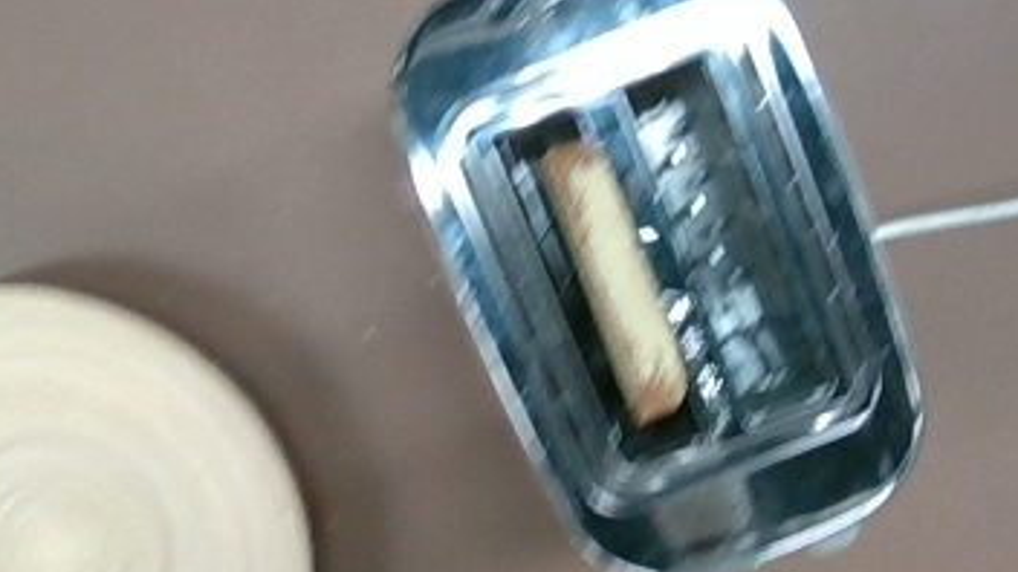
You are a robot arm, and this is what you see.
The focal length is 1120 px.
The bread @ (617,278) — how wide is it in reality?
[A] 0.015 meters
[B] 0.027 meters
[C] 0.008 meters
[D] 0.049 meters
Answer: [B]
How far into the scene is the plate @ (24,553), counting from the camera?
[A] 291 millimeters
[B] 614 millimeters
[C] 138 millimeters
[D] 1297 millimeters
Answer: [B]
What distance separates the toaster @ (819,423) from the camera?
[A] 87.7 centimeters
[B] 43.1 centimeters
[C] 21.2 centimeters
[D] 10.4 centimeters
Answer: [B]
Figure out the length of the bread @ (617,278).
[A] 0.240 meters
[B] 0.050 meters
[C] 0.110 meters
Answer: [C]
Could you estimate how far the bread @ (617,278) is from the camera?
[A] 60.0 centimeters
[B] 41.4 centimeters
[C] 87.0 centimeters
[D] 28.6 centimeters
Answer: [B]
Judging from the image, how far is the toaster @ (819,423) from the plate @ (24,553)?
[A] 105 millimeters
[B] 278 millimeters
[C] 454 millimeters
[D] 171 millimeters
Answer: [C]
